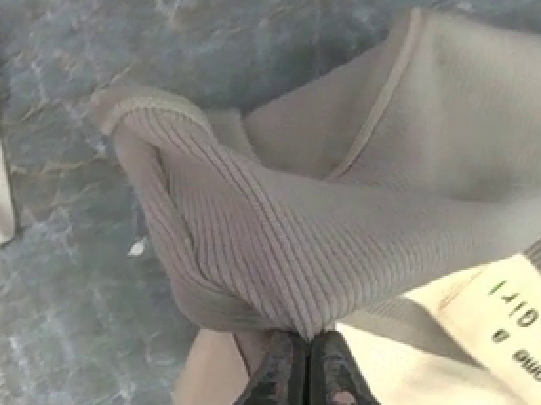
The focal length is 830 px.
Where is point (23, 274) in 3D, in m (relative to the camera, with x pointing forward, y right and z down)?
(0.248, -0.073, 0.022)

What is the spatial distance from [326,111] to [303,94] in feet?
0.04

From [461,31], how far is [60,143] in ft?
0.41

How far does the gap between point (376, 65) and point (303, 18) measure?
0.144ft

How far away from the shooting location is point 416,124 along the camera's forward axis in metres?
0.24

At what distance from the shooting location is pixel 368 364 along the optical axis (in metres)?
0.26

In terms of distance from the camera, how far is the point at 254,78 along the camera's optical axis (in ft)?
0.87

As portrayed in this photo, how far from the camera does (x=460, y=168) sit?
246 millimetres

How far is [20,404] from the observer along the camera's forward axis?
0.24m

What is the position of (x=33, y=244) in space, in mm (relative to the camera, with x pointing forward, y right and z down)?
(250, -70, 13)

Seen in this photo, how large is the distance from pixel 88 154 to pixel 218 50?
0.171 feet

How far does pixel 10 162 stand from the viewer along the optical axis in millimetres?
251

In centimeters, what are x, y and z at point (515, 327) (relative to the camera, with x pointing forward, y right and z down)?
(23.2, 7.1, 3.6)

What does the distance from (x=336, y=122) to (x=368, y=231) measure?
7.5cm

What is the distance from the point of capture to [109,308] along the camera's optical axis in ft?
0.82

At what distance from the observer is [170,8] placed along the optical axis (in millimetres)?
264

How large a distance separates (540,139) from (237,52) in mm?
99

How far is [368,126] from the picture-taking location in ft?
0.77
